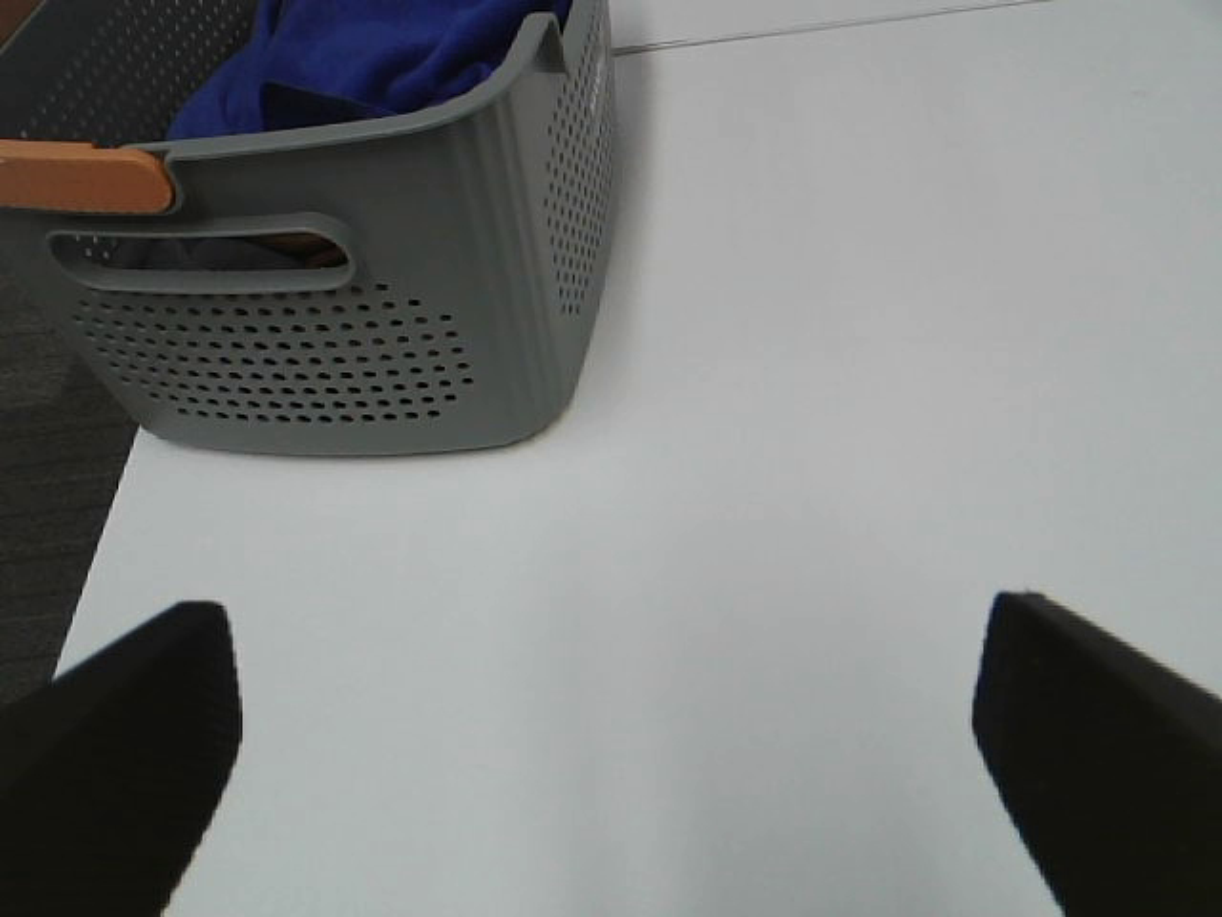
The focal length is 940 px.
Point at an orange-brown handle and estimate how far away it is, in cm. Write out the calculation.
Position in the image: (86, 176)
Endpoints: (87, 212), (89, 143)
Span in pixels = √((89 - 87)² + (212 - 143)²) = 69 px
Actual span ≈ 2.4 cm
Distance from the camera = focal length · actual span / span in pixels = 940 · 2.4 / 69 = 32.7 cm
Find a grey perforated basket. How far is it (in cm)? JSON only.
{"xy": [380, 346], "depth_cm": 39.7}
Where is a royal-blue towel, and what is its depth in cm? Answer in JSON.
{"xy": [373, 56], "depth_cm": 55.3}
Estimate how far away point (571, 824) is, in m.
0.347
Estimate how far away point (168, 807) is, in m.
0.103
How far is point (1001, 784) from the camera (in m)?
0.117
